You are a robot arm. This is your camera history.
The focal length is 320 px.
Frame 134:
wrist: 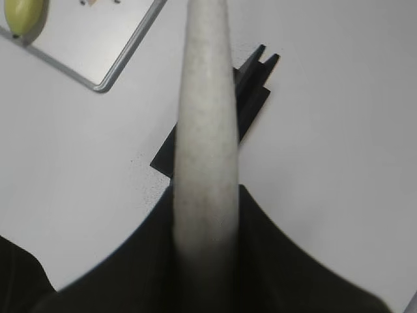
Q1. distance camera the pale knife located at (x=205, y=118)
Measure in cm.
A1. Approx. 9.1 cm

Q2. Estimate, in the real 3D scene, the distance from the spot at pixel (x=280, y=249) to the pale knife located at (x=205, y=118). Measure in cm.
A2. Approx. 4.0 cm

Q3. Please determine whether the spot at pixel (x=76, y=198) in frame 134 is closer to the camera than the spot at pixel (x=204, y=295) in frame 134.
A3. Nope

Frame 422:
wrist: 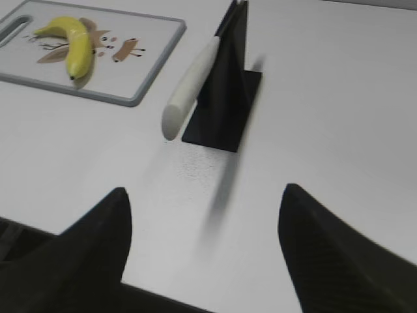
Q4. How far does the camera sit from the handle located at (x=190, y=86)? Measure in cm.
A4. Approx. 28.9 cm

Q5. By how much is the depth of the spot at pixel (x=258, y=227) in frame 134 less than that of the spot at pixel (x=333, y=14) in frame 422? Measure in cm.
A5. 50.2 cm

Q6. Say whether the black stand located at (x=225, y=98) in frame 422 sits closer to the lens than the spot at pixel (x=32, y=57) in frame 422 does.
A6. Yep

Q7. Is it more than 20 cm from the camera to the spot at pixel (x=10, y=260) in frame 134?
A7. Yep

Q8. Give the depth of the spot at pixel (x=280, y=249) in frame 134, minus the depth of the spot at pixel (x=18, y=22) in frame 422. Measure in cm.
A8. -55.3 cm

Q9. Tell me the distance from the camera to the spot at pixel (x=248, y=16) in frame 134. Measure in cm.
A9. Approx. 40.5 cm

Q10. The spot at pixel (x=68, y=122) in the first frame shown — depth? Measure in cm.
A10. Approx. 38.2 cm

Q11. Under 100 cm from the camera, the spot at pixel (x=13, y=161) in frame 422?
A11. Yep

